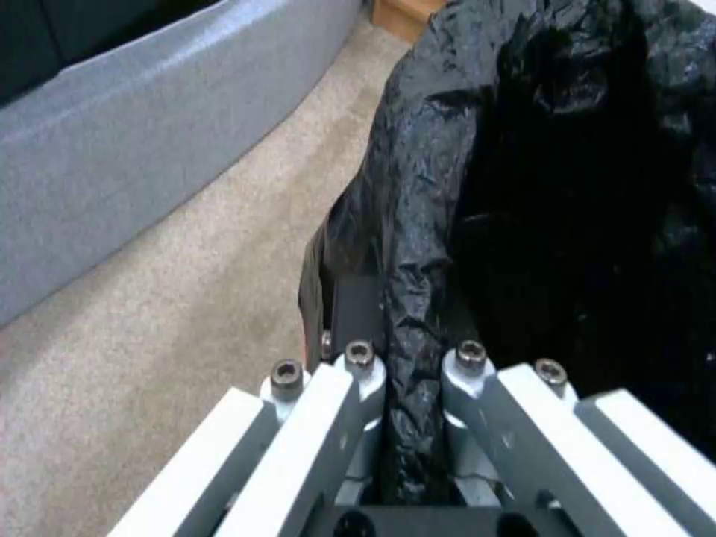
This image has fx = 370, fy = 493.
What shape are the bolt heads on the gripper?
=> Round, with a socket in the middle.
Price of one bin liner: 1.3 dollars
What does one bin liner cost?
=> 1.3 dollars
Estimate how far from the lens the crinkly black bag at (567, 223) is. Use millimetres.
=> Roughly 199 mm.
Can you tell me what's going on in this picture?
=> A robot gripper with pale fingers is closed around the edge of a shiny black plastic bag or liner, with beige carpet and a grey fabric-covered piece of furniture beside it.
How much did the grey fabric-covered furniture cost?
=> Can't tell from the photo.
